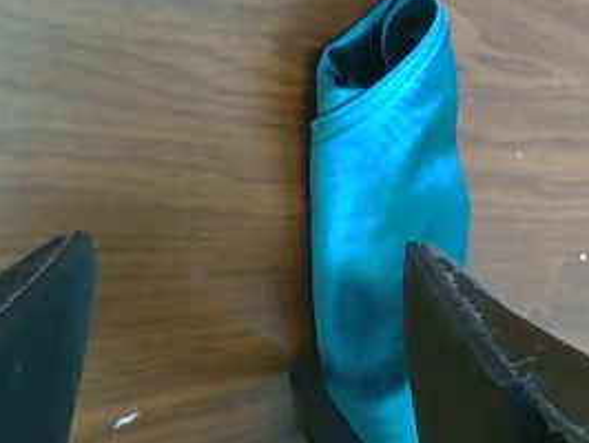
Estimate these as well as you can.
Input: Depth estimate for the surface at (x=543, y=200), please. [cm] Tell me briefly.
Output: I'd estimate 42.1cm.
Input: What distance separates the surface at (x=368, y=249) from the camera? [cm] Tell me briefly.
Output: Approximately 31.0cm.
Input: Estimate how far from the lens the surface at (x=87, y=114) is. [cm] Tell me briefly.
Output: Approximately 24.2cm.
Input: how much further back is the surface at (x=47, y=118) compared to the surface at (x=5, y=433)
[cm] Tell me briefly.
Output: Around 13.0cm, I think.
